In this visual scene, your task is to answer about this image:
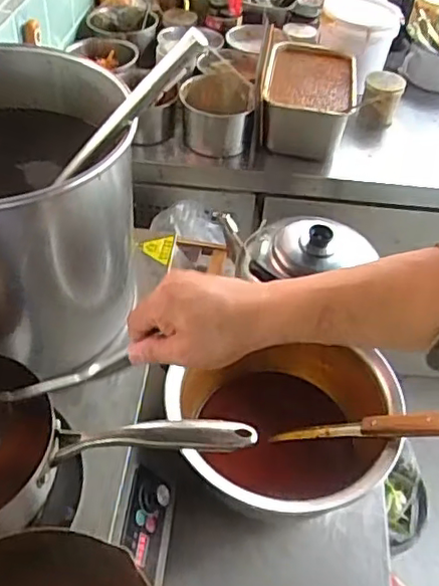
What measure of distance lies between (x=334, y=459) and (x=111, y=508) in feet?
0.904

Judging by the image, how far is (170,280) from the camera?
0.496 meters

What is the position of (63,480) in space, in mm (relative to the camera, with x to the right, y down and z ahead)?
(-169, 203, 684)

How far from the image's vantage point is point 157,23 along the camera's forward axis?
1.303 metres

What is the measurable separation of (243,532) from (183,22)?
3.573 feet

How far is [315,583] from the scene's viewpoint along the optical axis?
2.587 feet

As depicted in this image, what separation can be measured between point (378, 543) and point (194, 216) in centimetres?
65.2

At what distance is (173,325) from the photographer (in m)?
0.483

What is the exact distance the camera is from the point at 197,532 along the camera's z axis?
0.806 m

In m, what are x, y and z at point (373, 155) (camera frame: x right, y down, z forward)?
(0.324, -0.291, 1.241)

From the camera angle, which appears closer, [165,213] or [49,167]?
[49,167]

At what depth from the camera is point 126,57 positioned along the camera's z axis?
4.088 ft

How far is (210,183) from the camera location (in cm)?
117.7

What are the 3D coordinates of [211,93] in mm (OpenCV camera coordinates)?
(-16, -395, 1165)

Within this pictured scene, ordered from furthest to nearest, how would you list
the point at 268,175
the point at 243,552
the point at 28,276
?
the point at 268,175 → the point at 243,552 → the point at 28,276

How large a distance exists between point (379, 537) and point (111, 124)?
24.57 inches

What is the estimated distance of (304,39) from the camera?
1.313 meters

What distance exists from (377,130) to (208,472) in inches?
33.14

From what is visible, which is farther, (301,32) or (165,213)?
(301,32)

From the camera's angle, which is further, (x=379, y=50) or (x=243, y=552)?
(x=379, y=50)

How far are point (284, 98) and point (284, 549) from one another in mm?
742

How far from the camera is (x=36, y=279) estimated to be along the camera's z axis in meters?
0.733

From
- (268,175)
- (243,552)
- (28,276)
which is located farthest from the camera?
(268,175)
